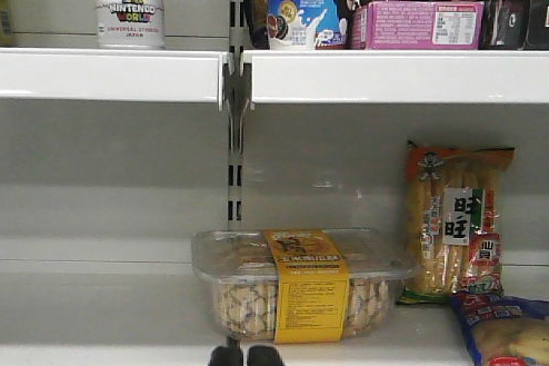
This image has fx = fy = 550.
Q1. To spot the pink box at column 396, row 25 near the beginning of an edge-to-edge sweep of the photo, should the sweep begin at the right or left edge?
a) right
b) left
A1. a)

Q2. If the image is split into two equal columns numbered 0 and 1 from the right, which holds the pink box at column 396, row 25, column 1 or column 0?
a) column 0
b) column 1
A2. a)

